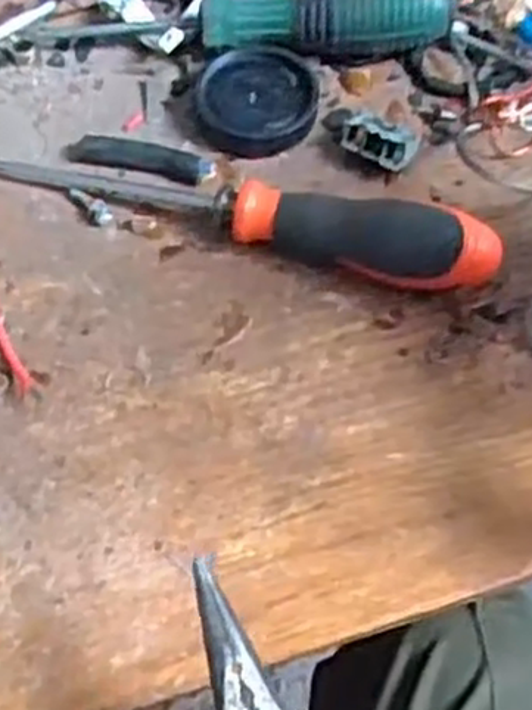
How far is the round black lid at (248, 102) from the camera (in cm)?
44.0
